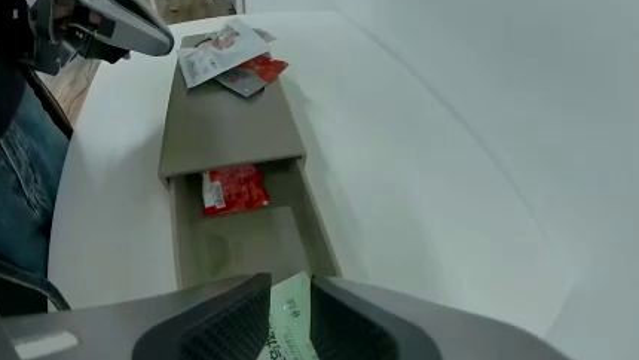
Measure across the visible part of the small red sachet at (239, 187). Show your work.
Real size ≈ 5.5 cm
Endpoints: (202, 194), (261, 184)
Size in the image = √((261 - 202)² + (194 - 184)²) = 60 px
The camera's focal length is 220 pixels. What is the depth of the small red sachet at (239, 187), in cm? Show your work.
Depth = focal length · real size / size in the image = 220 · 5.5 / 60 = 20.2 cm
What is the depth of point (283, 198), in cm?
21.5
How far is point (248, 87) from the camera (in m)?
0.217
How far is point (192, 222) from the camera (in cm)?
18.9
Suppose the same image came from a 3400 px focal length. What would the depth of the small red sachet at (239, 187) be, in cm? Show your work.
Depth = focal length · real size / size in the image = 3400 · 5.5 / 60 = 311.7 cm
